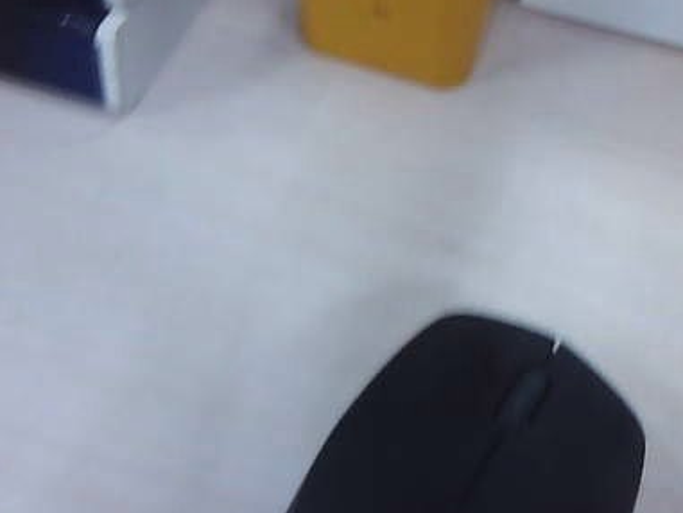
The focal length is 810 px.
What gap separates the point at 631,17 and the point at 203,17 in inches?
5.57

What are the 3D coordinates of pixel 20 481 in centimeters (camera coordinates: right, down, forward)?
(-7.1, 5.0, 19.2)

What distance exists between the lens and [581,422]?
175 mm

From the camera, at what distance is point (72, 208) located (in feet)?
0.754

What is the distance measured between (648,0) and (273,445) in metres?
0.179

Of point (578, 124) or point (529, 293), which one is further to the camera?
point (578, 124)

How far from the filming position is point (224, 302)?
21.5 centimetres

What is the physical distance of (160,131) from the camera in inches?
9.61

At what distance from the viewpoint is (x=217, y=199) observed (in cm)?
23.2

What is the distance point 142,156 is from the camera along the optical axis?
0.785ft

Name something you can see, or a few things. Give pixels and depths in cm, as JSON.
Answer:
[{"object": "mouse", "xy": [459, 504], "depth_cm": 15.9}]

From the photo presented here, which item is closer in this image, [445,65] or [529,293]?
[529,293]

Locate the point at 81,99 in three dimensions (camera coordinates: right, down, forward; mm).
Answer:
(-77, -47, 246)

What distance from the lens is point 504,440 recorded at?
16.8 centimetres

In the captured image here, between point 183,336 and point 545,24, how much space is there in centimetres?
15.9

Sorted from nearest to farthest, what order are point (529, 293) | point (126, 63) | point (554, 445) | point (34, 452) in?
point (554, 445)
point (34, 452)
point (529, 293)
point (126, 63)

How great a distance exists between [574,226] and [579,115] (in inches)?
1.67

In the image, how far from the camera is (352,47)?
0.828 feet
